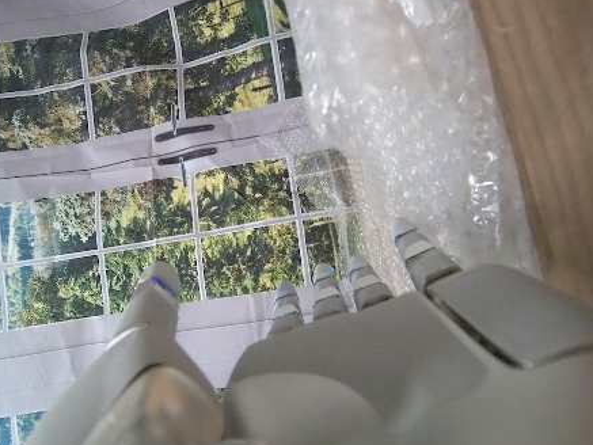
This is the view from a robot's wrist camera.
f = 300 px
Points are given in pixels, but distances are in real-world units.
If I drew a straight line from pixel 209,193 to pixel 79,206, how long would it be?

About 267 mm, straight-line.

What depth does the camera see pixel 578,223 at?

Depth: 119 mm.

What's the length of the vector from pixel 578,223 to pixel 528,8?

Estimated: 74 mm.

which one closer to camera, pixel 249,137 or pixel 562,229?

Pixel 562,229 is closer.

